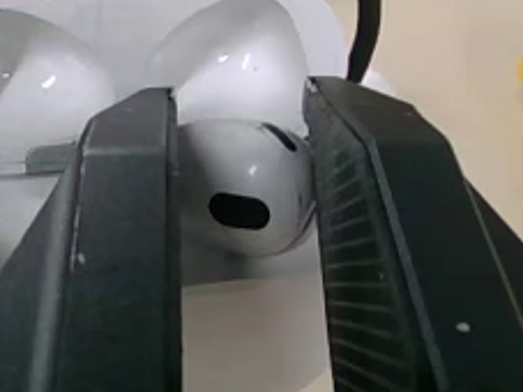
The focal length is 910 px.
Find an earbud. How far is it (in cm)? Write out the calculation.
Position in the image: (243, 169)
Edge pixels: (246, 123), (246, 254)
Span in the image = 254 − 123 = 131 px
Physical span ≈ 1.4 cm
Depth = focal length × physical span / span in the image = 910 × 1.4 / 131 = 9.7 cm
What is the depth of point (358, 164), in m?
0.076
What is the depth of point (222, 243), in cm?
9.7
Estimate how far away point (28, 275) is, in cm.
6.7
